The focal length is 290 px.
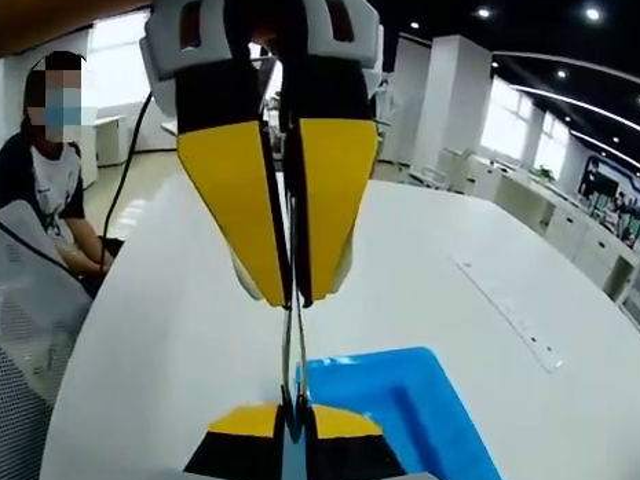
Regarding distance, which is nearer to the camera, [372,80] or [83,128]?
[372,80]

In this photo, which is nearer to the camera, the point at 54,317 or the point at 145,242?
the point at 54,317

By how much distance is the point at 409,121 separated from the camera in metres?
4.310

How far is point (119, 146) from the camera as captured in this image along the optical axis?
323.2cm

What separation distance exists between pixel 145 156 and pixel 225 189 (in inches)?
192.40

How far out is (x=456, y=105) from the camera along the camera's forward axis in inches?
140.15

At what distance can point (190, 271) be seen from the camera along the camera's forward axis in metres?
0.357

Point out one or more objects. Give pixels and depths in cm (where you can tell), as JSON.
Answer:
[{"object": "tweezers", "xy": [292, 344]}, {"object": "blue container", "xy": [434, 413], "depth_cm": 19.7}]

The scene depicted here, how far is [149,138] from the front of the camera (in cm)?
377.3

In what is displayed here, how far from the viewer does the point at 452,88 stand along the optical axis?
3.410 meters

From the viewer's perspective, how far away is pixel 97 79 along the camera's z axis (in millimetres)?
2959

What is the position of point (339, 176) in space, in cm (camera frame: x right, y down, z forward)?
(0.5, -1.6, 7.2)

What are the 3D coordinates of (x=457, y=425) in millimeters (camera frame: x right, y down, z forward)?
(109, 136, 170)

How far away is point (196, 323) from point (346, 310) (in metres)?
0.173

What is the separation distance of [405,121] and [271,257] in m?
4.850

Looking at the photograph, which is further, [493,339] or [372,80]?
[493,339]

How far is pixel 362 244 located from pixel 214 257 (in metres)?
0.250

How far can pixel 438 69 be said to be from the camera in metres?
3.550
